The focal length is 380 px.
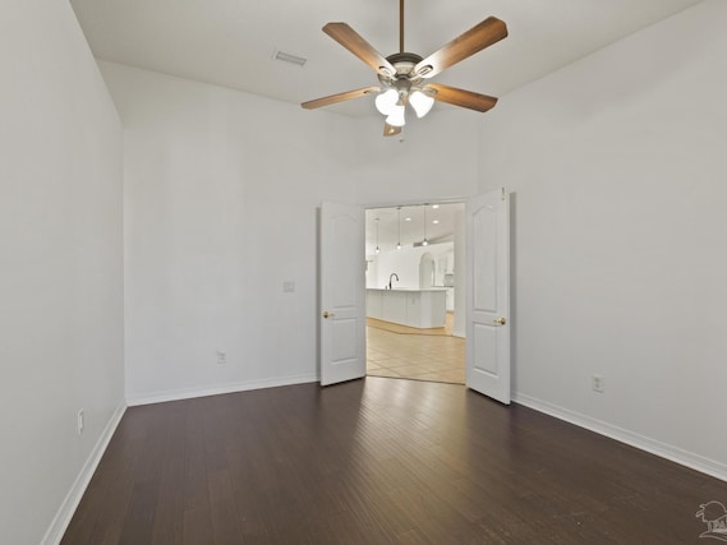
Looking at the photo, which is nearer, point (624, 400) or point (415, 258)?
point (624, 400)

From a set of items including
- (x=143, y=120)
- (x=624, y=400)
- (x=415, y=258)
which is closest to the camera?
(x=624, y=400)

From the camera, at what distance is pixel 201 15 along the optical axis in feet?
9.59

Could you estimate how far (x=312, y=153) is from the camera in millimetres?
4648

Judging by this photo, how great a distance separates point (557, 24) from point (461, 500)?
139 inches

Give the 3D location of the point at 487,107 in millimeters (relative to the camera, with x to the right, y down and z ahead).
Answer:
(879, -1173, 2679)

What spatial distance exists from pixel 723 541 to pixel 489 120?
154 inches

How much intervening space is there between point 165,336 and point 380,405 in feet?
7.55

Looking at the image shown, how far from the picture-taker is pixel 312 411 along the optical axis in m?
3.61

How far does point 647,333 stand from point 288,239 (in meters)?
3.59

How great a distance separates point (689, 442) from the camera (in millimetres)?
2682

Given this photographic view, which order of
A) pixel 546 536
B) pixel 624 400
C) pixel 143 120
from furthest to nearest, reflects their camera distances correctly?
pixel 143 120
pixel 624 400
pixel 546 536

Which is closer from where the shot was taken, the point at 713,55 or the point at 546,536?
the point at 546,536

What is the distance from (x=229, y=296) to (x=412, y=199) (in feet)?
8.08

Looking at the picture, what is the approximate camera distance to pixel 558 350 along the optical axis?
3.60 metres

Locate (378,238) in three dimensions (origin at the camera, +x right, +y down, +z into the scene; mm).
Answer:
(597, -1375, 14867)

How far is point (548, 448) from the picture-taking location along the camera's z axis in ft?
9.49

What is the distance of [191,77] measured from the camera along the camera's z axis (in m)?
3.88

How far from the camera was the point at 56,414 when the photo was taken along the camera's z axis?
1.86 m

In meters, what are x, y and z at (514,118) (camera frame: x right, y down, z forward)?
(1.61, -1.65, 4.03)

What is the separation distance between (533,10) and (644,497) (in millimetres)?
3393

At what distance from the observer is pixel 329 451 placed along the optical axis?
9.19 feet
